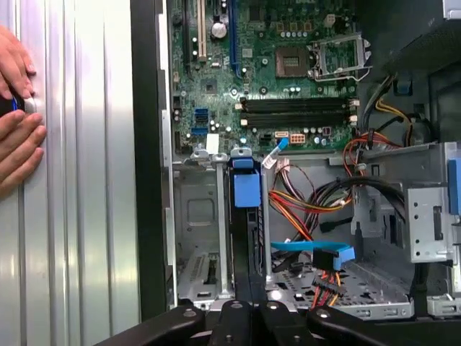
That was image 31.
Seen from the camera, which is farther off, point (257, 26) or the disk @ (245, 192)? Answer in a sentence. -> Point (257, 26) is deeper.
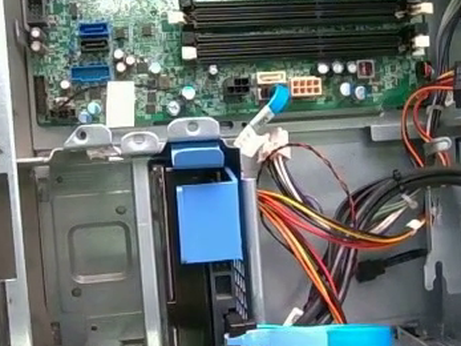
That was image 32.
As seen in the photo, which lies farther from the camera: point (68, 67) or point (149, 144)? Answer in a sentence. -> Point (68, 67) is further away.
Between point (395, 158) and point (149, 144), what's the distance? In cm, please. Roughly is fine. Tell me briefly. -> About 22 cm.
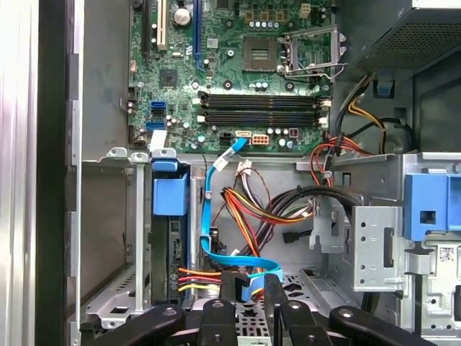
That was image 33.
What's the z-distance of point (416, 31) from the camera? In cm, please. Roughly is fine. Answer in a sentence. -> That's 24 cm.
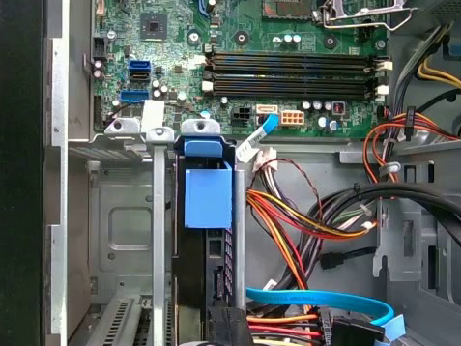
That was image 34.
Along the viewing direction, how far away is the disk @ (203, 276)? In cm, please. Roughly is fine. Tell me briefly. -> Looks like 17 cm.
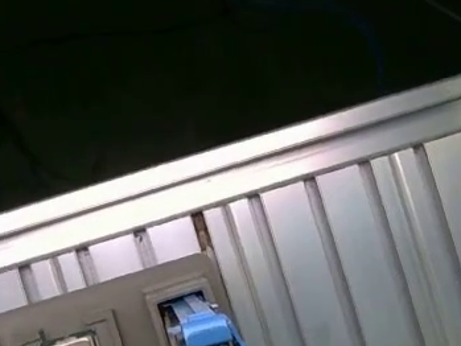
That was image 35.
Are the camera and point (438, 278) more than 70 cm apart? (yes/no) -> no
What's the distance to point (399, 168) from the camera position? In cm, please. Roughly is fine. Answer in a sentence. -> Point (399, 168) sits about 37 cm away.
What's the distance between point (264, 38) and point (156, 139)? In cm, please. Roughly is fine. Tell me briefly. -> Around 34 cm, point to point.
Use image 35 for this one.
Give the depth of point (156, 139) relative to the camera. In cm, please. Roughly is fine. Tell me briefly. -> About 118 cm.
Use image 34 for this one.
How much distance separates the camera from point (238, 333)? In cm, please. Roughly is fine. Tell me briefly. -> Maybe 13 cm.
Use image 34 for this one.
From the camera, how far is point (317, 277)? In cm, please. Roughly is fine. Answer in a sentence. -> The depth is 34 cm.
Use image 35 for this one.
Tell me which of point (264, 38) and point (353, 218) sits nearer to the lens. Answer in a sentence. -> Point (353, 218) is closer.
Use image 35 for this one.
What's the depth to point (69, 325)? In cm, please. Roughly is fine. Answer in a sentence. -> I'd estimate 31 cm.
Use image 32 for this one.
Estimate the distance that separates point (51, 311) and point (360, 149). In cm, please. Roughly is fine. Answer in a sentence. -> My estimate is 22 cm.
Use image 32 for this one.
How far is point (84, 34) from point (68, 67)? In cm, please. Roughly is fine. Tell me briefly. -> Around 2 cm.
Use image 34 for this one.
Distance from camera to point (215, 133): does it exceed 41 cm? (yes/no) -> no
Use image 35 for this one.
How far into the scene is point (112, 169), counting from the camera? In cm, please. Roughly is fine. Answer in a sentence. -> It's roughly 116 cm from the lens.
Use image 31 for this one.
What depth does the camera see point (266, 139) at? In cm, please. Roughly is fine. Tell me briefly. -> Maybe 37 cm.
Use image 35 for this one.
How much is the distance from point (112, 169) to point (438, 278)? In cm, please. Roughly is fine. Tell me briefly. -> About 89 cm.
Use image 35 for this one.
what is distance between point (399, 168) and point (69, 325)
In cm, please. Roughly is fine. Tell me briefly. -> ~25 cm
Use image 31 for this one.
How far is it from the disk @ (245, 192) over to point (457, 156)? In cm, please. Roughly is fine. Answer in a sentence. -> That's roughly 18 cm.
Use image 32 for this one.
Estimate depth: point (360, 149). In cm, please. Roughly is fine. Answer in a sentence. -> The camera is 35 cm from point (360, 149).
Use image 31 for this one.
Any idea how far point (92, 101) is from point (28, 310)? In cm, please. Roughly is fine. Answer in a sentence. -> It's about 30 cm.
